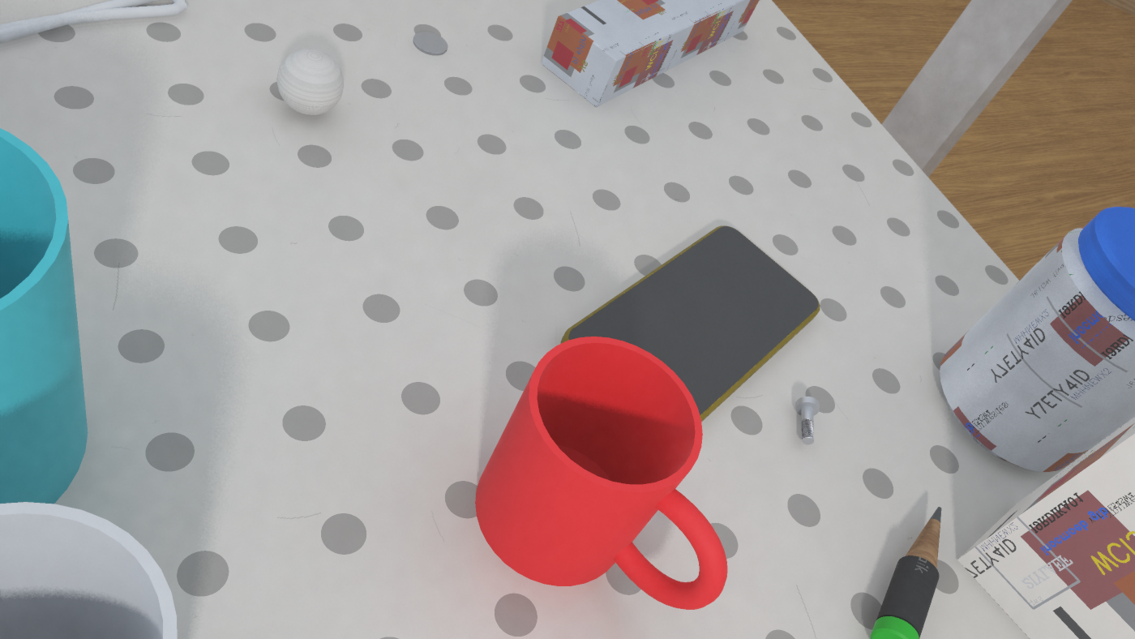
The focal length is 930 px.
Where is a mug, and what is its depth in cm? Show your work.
Pixel: (611, 439)
Edge pixels: (593, 579), (635, 346)
Size in pixels = √((635 - 593)² + (579 - 346)²) = 237 px
Physical size ≈ 9.3 cm
Distance from the camera = focal length × physical size / size in pixels = 930 × 9.3 / 237 = 36.5 cm
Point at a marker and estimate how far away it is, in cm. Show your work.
Pixel: (911, 587)
Edge pixels: (895, 569), (936, 584)
Size in pixels = √((936 - 895)² + (584 - 569)²) = 44 px
Physical size ≈ 1.8 cm
Distance from the camera = focal length × physical size / size in pixels = 930 × 1.8 / 44 = 38.0 cm
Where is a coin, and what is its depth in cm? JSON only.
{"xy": [430, 43], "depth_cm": 56.7}
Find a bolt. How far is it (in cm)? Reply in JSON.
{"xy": [807, 414], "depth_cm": 46.1}
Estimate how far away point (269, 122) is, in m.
0.481
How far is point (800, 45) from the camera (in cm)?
72.8
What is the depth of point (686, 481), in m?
0.421
